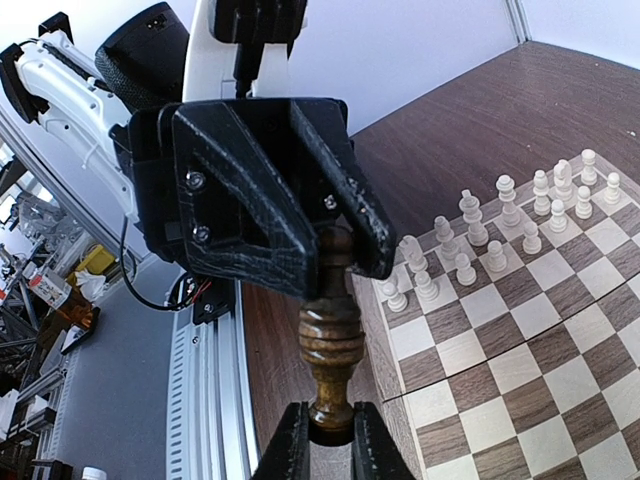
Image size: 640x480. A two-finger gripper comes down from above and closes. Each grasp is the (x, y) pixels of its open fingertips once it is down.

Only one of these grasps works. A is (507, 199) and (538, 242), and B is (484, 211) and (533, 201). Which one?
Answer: B

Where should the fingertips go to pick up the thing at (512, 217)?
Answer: [[494, 212], [525, 201]]

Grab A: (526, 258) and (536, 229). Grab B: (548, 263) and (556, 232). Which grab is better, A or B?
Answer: A

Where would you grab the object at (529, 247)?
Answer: [[521, 259], [542, 227]]

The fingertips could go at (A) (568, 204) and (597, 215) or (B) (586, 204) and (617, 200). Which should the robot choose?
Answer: A

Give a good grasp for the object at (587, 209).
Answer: [[568, 211], [600, 205]]

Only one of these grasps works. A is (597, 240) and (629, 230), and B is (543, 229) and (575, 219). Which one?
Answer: B

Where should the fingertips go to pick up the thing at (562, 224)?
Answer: [[544, 227], [572, 216]]

